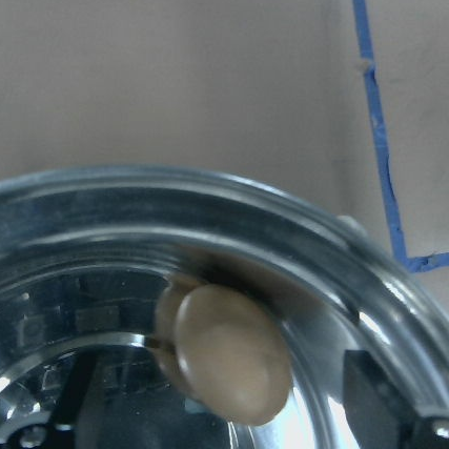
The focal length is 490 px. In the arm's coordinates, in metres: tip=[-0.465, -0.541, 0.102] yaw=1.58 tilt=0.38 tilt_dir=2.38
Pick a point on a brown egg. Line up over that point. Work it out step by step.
Brown egg: at (229, 344)
Going straight down, the gripper lands at: (199, 361)
Gap right in the picture ≈ 0.012 m
Gap up in the picture ≈ 0.006 m
Picture right, in the arm's axes = (cos(yaw), sin(yaw)) = (cos(1.58), sin(1.58)) = (-0.009, 1.000)
Picture up, in the arm's axes = (-sin(yaw), cos(yaw)) = (-1.000, -0.009)
Move = gap right × picture right + gap up × picture up = 0.012 × (-0.009, 1.000) + 0.006 × (-1.000, -0.009) = (-0.006, 0.012) m
Goal = tip + move = (-0.465, -0.541) + (-0.006, 0.012) = (-0.471, -0.529) m
Length of the move = √((-0.006)² + 0.012²) = 0.013 m
Lined up already (within 0.02 m)? 0.013 < 0.02, so yes
